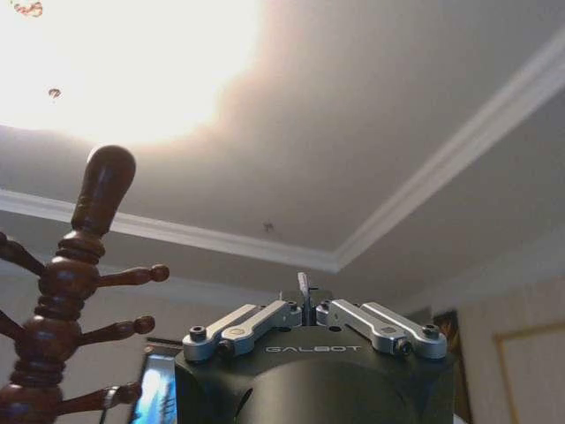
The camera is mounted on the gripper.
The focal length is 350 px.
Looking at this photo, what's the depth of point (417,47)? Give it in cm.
~130.7cm.
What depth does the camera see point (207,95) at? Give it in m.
~1.528m.
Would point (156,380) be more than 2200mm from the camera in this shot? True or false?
True.
